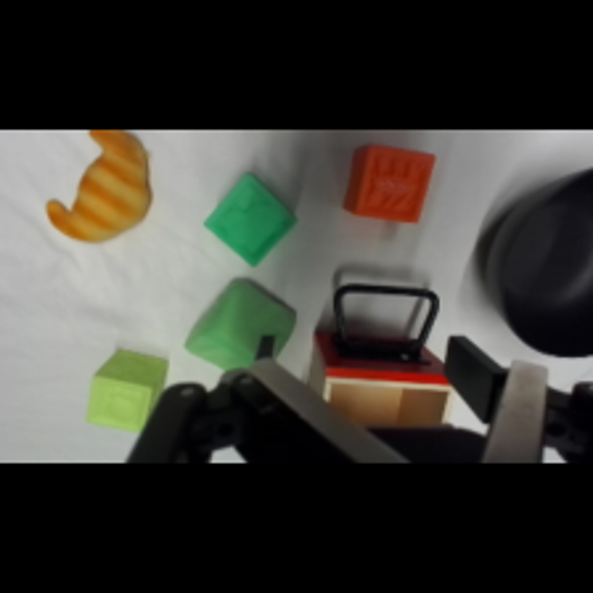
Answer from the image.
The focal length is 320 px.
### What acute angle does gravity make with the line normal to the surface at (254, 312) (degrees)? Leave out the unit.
32

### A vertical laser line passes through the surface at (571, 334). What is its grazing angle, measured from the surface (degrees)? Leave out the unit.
11

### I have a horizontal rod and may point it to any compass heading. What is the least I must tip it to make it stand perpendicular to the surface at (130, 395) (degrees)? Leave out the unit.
87

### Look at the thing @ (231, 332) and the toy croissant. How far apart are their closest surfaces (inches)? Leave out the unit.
3.9

